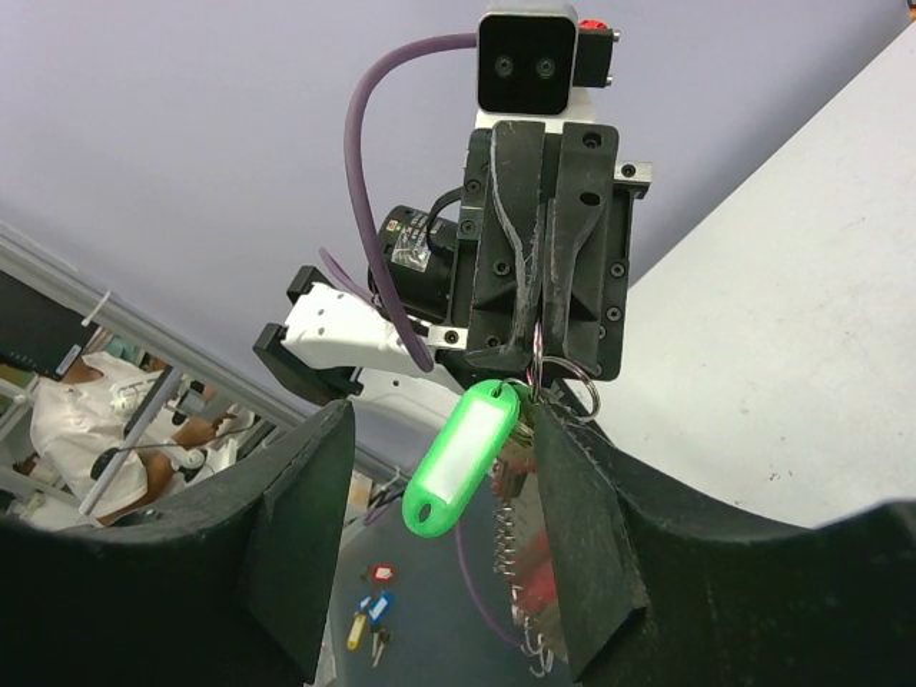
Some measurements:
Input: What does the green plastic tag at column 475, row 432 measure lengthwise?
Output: 4.7 cm.
